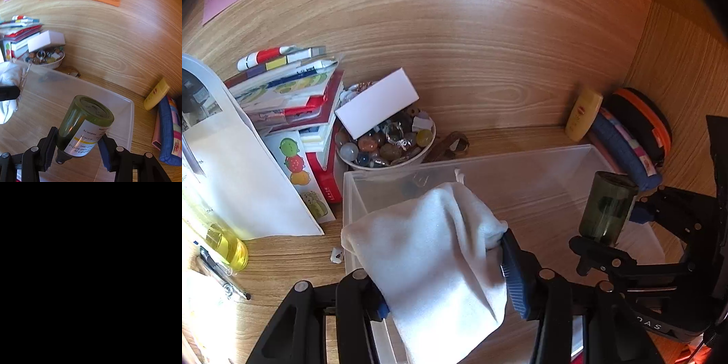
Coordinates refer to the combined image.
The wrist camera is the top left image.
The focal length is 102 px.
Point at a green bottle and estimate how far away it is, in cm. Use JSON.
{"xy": [86, 125], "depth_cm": 7.4}
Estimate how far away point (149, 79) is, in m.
0.222
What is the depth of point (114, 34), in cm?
18.1
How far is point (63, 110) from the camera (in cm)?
20.3
